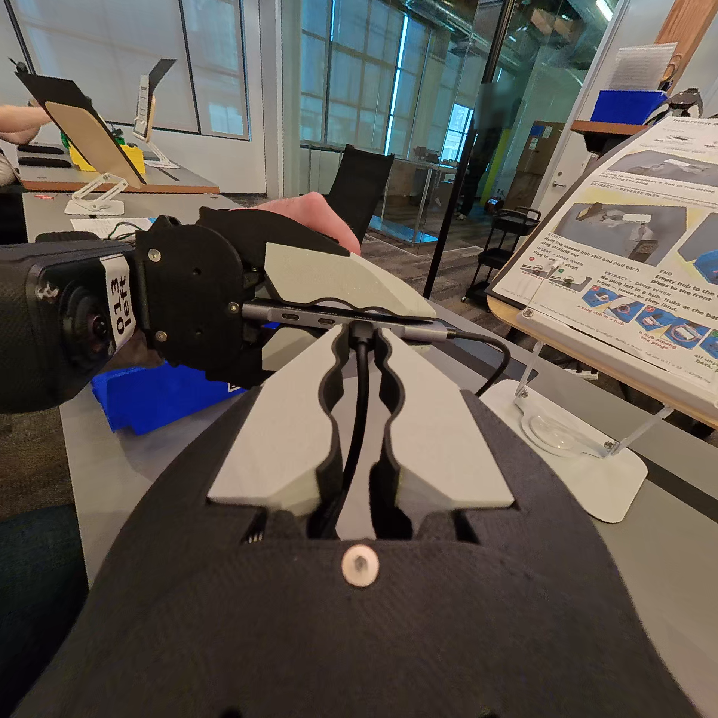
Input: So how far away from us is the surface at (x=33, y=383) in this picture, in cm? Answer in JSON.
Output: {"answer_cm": 8.0}
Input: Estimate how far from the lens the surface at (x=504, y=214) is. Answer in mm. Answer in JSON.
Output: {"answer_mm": 2256}
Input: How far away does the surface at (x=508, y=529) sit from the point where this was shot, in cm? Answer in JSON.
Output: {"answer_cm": 5.9}
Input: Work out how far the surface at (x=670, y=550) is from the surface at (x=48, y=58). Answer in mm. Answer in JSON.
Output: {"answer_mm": 5493}
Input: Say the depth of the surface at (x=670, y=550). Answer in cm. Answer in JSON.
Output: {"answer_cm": 33.9}
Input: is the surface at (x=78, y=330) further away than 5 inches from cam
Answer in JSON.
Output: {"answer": false}
